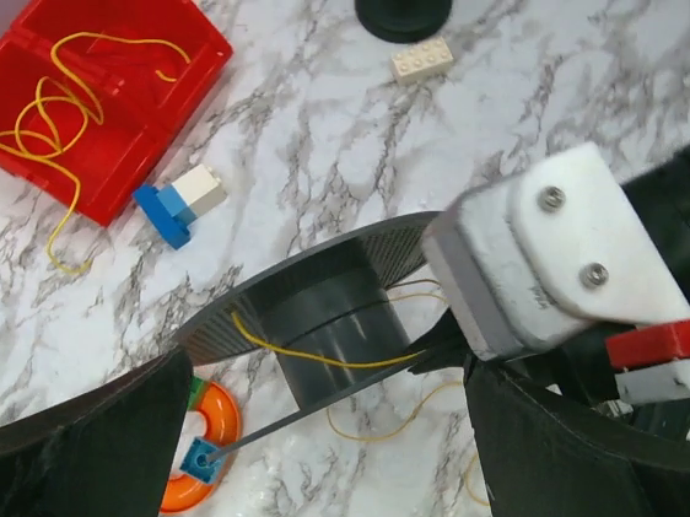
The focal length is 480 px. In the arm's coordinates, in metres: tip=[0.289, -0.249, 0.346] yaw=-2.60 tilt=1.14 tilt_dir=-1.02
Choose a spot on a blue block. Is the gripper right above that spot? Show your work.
Blue block: at (194, 466)
Where the gripper would land: (342, 390)
Offset right in the picture ≈ -0.139 m
Offset up in the picture ≈ -0.051 m
Picture right, in the arm's axes = (cos(yaw), sin(yaw)) = (cos(-2.60), sin(-2.60)) = (-0.857, -0.516)
Picture up, in the arm's axes = (-sin(yaw), cos(yaw)) = (0.516, -0.857)
Move = offset right × picture right + offset up × picture up = -0.139 × (-0.857, -0.516) + (-0.051) × (0.516, -0.857) = (0.093, 0.115) m
New position = tip + move = (0.289, -0.249) + (0.093, 0.115) = (0.382, -0.134) m
Length of the move = √(0.093² + 0.115²) = 0.148 m
Lined up (within 0.02 m)? 0.148 ≥ 0.02, so no
